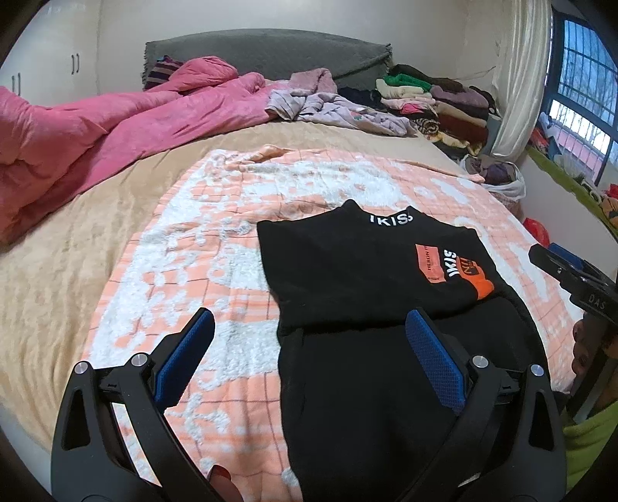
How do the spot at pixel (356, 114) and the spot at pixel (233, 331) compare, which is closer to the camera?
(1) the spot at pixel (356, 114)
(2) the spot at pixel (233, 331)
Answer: 2
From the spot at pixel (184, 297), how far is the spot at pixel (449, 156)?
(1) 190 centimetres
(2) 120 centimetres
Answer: 1
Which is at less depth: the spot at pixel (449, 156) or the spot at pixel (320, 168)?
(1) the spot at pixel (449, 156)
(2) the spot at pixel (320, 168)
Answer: 2
